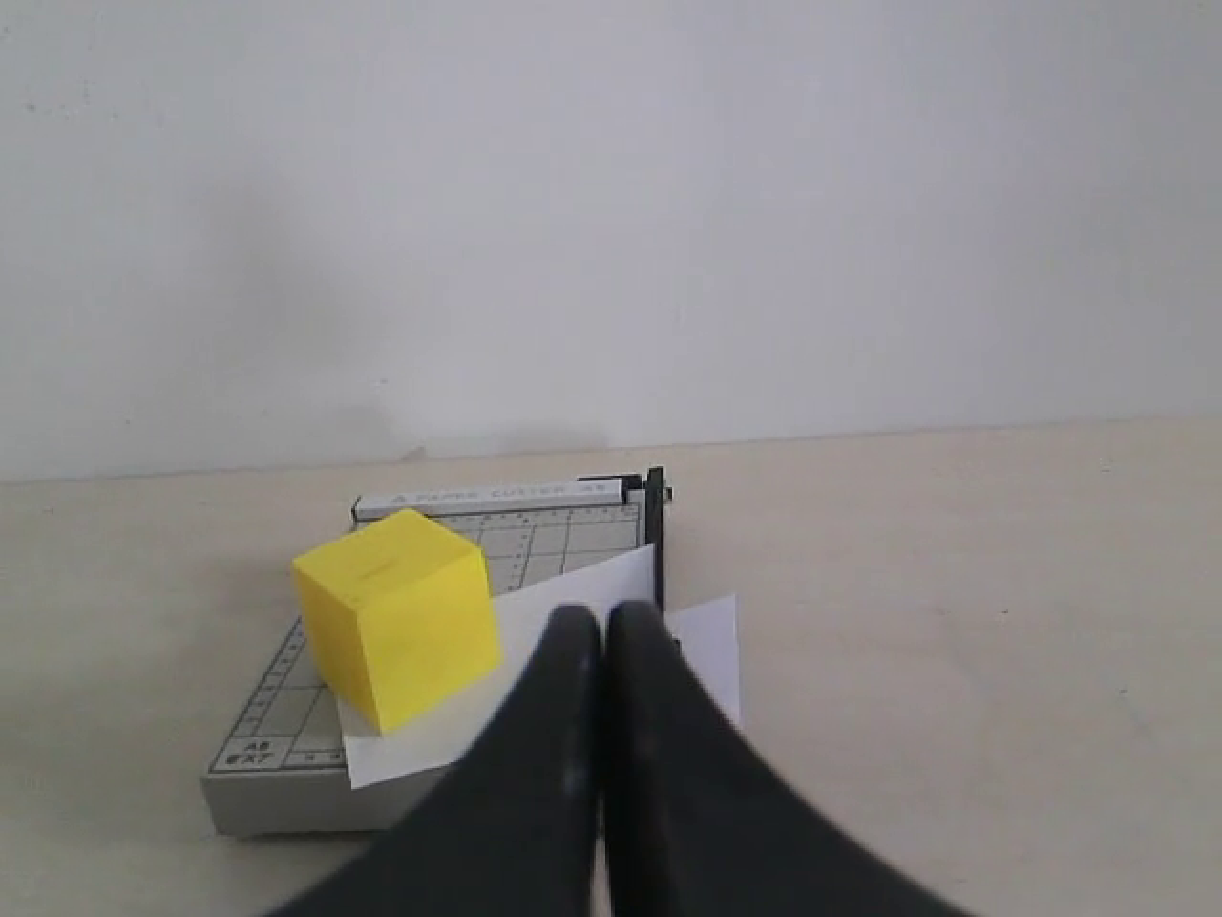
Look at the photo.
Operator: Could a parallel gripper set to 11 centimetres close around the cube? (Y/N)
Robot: Y
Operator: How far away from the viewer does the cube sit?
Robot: 37.8 centimetres
